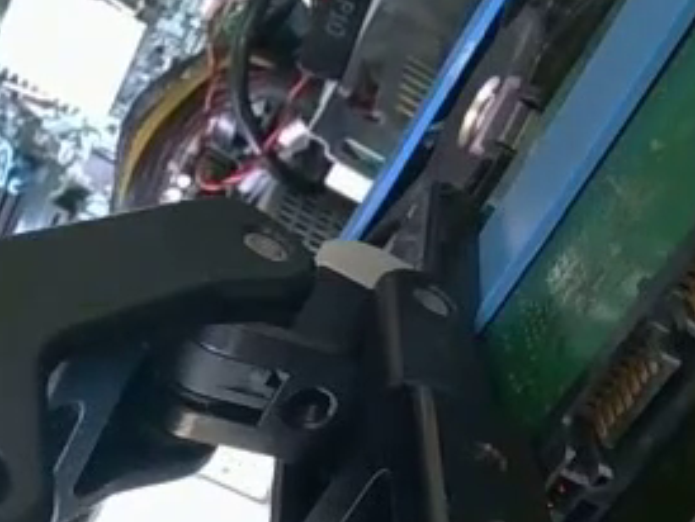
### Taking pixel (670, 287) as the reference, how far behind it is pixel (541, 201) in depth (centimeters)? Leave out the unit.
2.8

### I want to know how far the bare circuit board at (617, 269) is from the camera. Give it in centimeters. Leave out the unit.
10.7

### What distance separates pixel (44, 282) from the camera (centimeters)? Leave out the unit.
9.1

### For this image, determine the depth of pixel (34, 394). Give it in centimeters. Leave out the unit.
7.9

